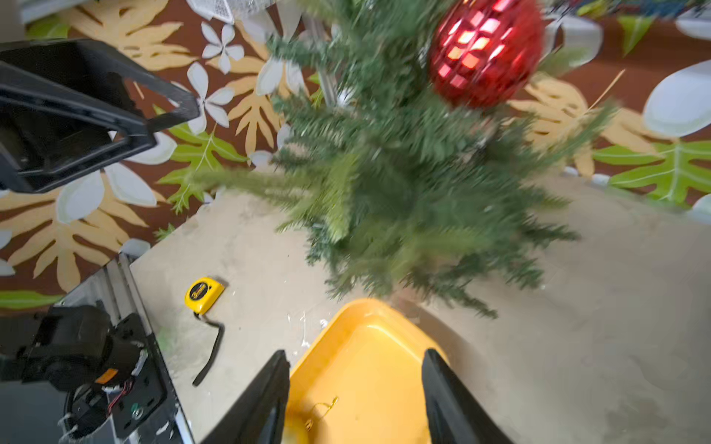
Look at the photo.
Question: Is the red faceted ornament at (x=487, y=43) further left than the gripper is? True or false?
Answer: false

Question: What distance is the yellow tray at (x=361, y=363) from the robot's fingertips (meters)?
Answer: 0.298 meters

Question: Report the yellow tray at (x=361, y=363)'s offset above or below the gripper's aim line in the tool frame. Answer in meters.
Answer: 0.242 meters down

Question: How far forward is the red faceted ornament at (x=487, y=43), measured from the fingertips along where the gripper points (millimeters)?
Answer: 74 millimeters

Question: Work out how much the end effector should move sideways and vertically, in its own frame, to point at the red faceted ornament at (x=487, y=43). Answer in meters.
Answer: 0.060 meters right, then 0.105 meters up

